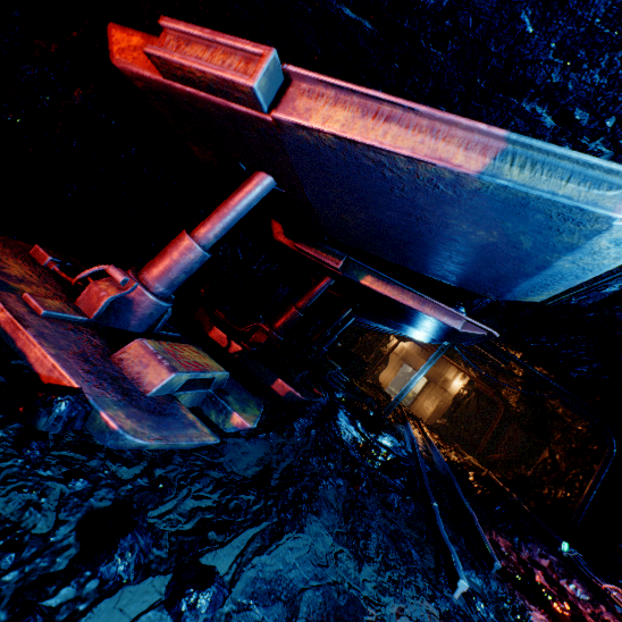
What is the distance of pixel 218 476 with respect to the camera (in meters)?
2.05

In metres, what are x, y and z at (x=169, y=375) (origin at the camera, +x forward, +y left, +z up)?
(2.09, 0.80, -0.36)

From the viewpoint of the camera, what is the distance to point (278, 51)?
1703 millimetres

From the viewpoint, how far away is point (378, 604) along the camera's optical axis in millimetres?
2100

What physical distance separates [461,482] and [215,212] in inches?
355

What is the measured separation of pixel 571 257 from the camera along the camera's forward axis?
1.77 meters

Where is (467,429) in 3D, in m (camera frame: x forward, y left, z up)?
(20.64, -8.80, -6.62)

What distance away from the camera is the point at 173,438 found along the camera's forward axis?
5.92ft

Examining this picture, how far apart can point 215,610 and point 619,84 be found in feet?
7.29

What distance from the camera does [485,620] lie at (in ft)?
9.75

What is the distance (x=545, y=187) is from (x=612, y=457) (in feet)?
37.7

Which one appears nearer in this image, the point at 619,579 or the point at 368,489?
the point at 368,489

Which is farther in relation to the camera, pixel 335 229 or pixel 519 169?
pixel 335 229

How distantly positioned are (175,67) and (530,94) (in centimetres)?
161

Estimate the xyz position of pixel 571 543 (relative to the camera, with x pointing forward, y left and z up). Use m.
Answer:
(8.31, -5.86, -5.19)

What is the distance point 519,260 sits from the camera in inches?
79.9

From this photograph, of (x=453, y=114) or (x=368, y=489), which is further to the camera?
(x=368, y=489)

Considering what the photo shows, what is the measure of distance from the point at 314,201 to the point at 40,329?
5.86ft

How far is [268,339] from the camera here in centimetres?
532

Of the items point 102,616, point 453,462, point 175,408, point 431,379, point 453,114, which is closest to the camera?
point 102,616

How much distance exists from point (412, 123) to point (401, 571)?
2828mm

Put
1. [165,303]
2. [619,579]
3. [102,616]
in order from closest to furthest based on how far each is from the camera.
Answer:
1. [102,616]
2. [165,303]
3. [619,579]

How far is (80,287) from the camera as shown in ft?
8.57
